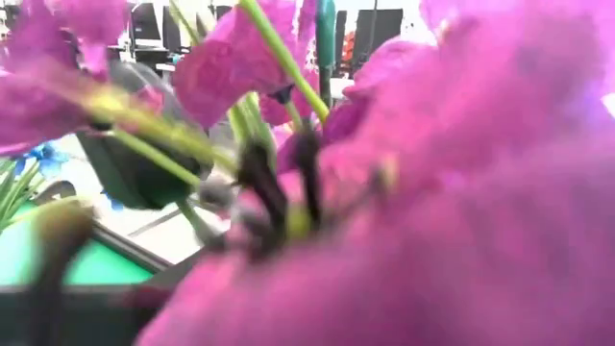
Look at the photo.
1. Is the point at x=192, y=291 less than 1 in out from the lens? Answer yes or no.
No
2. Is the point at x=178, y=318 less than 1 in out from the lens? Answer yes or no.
No
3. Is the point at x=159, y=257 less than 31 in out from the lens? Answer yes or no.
Yes
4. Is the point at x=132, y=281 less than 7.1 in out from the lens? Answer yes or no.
No
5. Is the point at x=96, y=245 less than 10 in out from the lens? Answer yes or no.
No
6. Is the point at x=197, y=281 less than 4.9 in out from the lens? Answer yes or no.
Yes
